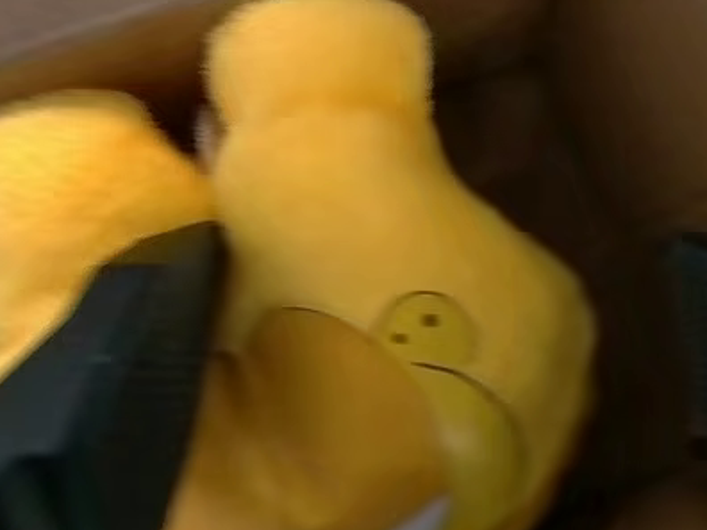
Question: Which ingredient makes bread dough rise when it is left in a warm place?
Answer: Yeast

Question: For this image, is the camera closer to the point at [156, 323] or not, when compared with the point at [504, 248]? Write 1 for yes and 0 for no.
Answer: 1

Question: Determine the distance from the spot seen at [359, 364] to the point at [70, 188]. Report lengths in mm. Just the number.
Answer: 50

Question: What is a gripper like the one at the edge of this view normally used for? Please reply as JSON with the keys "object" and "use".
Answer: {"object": "gripper", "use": "grasping and holding things"}

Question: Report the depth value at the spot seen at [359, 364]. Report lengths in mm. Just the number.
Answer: 96

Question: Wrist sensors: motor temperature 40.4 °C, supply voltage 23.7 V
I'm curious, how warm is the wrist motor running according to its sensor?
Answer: The wrist motor temperature reads 40.4 °C.

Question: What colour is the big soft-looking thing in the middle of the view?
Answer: It is yellow.

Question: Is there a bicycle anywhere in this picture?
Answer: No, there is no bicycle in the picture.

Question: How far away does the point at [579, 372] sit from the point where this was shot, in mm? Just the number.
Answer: 107

